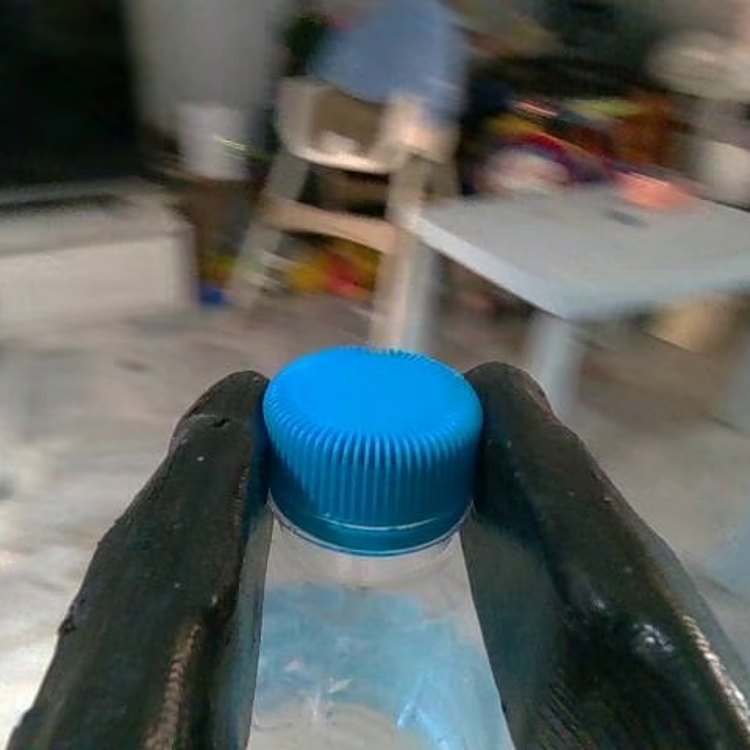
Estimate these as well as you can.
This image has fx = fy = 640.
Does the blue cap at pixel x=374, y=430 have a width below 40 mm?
yes
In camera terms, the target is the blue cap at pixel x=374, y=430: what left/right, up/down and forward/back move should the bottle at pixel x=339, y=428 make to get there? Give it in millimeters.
right: 4 mm, down: 0 mm, back: 1 mm
